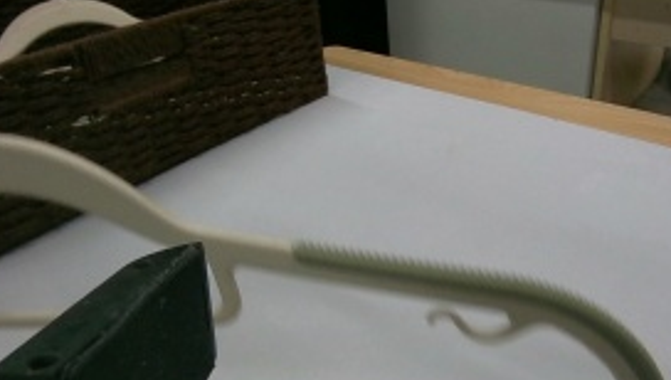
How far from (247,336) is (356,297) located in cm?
6.6

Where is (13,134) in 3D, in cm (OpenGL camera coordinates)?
(-21.7, 3.7, -40.1)

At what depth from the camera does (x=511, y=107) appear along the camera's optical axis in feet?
1.763

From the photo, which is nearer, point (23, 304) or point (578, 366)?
point (578, 366)

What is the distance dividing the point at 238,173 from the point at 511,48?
1.315m

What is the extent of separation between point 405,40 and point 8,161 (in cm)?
175.1

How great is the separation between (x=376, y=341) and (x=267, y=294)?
0.082 meters

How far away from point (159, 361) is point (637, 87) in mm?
1938

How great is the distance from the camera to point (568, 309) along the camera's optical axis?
140mm

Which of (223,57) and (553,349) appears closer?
(553,349)

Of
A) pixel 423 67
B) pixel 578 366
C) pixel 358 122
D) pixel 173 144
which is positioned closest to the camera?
pixel 578 366

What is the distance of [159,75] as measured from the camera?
1.503ft

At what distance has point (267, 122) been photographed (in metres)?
0.547

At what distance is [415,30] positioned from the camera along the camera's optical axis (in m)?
1.777

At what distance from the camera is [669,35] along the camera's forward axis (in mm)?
1283

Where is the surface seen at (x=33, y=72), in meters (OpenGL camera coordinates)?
(-0.202, 0.078, -0.399)

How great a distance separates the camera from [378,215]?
0.388m

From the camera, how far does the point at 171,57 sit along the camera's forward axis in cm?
46.2

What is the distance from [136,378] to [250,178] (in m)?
0.394

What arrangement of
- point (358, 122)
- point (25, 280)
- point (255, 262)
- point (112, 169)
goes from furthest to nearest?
point (358, 122), point (112, 169), point (25, 280), point (255, 262)

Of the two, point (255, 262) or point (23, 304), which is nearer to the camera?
point (255, 262)

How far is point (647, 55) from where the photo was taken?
1653 millimetres

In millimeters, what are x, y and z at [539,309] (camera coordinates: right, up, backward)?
(57, -33, -142)
